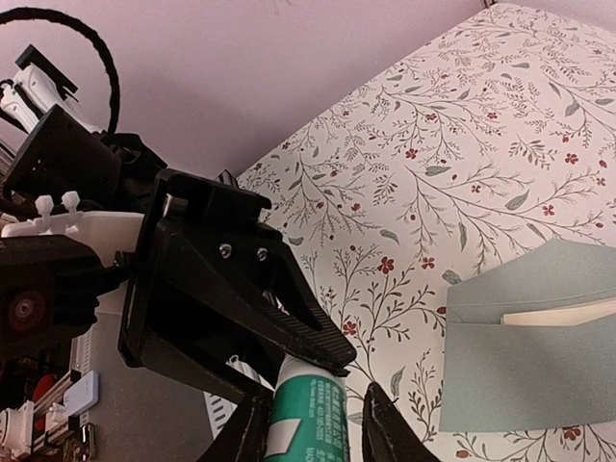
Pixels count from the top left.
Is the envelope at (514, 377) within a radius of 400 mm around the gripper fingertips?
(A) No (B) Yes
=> (B)
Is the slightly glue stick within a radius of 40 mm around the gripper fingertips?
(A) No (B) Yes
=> (B)
